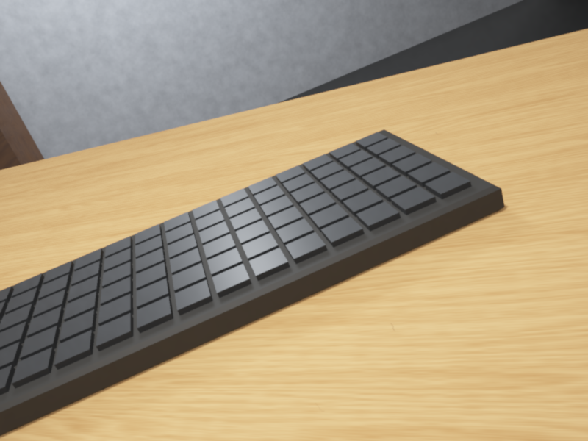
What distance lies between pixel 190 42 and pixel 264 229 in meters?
3.045

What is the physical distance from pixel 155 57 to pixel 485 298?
3129 mm

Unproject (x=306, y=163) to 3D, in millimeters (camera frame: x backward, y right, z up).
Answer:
(-355, 8, 36)

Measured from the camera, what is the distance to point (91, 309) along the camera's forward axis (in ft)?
0.908

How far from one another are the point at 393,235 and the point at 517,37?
10.068ft

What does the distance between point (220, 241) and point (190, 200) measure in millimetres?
129

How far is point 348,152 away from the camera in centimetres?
34.8

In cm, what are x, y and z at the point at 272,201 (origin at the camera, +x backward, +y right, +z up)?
(-32.0, -1.2, 1.1)

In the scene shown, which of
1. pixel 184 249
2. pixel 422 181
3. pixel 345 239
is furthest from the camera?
pixel 184 249

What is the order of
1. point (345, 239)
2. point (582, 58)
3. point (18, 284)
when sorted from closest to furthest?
point (345, 239), point (18, 284), point (582, 58)

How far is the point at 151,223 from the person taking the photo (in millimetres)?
400

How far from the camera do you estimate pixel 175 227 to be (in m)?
0.333

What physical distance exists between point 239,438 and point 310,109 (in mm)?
379

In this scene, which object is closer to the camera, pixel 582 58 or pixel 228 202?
pixel 228 202

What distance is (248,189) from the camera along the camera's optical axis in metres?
0.355

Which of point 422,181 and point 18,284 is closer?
point 422,181

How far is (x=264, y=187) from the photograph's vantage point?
34.3 cm

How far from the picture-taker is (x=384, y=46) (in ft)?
11.381

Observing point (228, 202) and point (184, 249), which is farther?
point (228, 202)

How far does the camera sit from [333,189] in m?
0.306

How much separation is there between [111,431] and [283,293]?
3.49 inches

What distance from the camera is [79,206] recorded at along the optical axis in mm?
494

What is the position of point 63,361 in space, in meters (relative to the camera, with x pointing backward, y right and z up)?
(-0.241, -0.100, -0.062)
